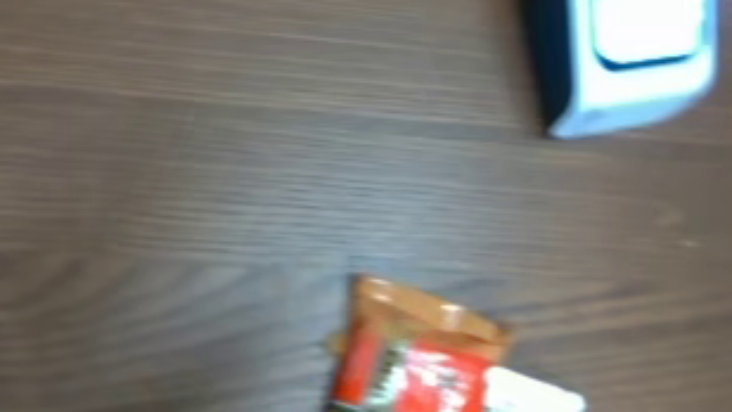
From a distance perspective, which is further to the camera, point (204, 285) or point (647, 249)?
point (647, 249)

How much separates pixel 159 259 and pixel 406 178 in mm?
146

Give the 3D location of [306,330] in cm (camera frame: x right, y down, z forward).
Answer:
(-3.2, 7.0, 43.3)

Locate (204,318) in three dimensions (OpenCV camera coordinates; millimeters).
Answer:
(-87, 61, 424)

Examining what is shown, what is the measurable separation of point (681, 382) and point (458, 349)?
0.16 meters

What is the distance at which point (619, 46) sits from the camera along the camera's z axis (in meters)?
0.42

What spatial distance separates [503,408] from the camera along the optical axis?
0.42 meters

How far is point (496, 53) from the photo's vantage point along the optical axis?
482mm

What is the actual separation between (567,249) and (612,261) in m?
0.03

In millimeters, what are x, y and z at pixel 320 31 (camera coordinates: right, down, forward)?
(-26, -103, 461)

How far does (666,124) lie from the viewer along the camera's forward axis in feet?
1.64

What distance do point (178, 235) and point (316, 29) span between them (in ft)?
0.47

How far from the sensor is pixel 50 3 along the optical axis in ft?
1.42

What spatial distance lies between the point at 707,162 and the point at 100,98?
0.38m

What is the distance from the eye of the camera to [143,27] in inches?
17.37

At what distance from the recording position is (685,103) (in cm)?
46.1

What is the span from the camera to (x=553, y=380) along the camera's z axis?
45.6 centimetres

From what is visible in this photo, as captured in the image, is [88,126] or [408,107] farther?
[408,107]

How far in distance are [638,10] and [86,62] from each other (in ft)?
1.00

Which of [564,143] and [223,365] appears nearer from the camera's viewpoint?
[223,365]

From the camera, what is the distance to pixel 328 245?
0.44 m
